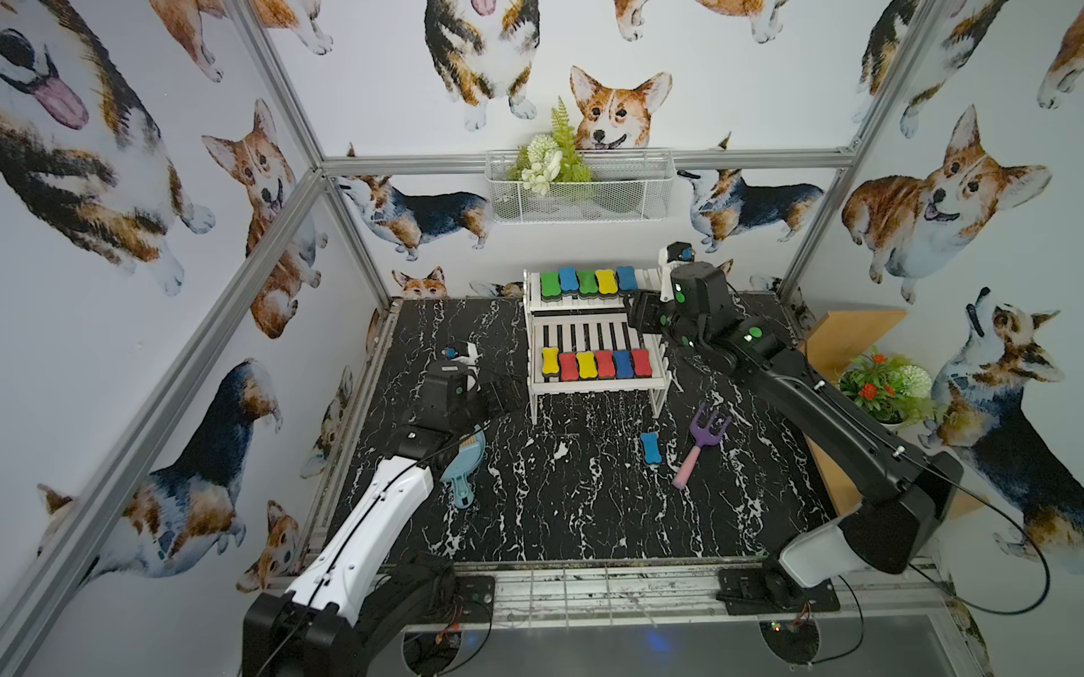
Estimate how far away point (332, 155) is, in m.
0.935
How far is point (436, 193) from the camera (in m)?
1.013
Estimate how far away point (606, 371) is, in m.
0.891
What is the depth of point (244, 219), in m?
0.741
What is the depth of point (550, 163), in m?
0.799
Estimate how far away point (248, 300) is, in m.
0.690
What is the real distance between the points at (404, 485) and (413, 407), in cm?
12.8
